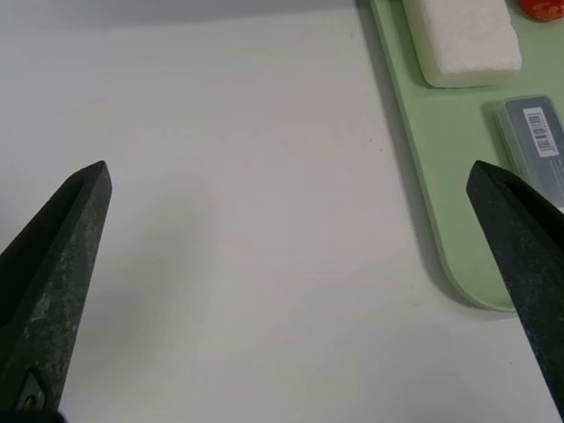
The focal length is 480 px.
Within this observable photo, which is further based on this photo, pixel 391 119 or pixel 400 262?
pixel 391 119

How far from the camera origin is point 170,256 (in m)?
0.28

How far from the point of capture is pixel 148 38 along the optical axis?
0.32m

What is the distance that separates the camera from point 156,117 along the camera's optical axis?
12.05 inches

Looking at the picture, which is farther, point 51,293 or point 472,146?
point 472,146

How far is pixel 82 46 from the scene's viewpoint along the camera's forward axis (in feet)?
1.03

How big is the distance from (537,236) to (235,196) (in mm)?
215

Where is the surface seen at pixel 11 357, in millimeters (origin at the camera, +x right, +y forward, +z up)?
(-39, 68, -21)

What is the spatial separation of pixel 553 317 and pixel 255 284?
202 mm

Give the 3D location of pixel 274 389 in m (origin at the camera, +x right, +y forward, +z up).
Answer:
(-0.005, 0.268, -0.097)

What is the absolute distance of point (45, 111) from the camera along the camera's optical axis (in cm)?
29.8

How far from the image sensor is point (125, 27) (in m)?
0.32

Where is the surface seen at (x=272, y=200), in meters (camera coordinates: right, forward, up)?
(-0.007, 0.299, 0.007)

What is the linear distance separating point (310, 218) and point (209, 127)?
88 millimetres

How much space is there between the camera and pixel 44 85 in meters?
0.30

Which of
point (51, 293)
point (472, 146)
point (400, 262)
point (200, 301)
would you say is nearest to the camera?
point (51, 293)

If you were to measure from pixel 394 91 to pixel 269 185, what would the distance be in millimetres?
108

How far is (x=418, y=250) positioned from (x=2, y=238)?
0.821 ft

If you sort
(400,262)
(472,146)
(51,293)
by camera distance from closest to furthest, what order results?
(51,293) < (400,262) < (472,146)

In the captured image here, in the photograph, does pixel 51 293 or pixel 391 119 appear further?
pixel 391 119

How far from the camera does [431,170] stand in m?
0.32

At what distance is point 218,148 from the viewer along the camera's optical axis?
0.30 metres

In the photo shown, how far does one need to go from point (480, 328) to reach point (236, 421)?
15.0cm
